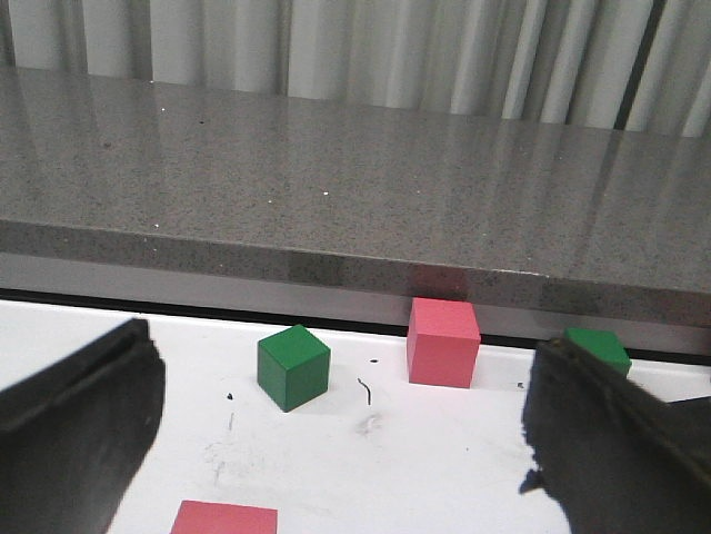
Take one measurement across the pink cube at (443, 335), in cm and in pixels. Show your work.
Actual size ≈ 8.0 cm
Endpoints: (439, 384), (447, 301)
Apparent size = √((447 - 439)² + (384 - 301)²) = 83 px
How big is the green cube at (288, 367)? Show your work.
Actual size ≈ 7.5 cm
Endpoints: (258, 384), (328, 347)
Apparent size = √((328 - 258)² + (384 - 347)²) = 79 px
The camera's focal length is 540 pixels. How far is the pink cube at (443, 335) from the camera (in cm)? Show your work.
Distance = focal length × actual size / apparent size = 540 × 8.0 / 83 = 52.0 cm
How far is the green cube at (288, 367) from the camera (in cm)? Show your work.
Distance = focal length × actual size / apparent size = 540 × 7.5 / 79 = 51.3 cm
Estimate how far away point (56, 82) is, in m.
1.02
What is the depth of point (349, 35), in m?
1.06
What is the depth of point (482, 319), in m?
0.57
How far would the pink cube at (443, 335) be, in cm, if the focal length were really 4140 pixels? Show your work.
Distance = focal length × actual size / apparent size = 4140 × 8.0 / 83 = 399.0 cm
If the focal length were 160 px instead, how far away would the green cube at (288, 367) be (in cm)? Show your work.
Distance = focal length × actual size / apparent size = 160 × 7.5 / 79 = 15.2 cm
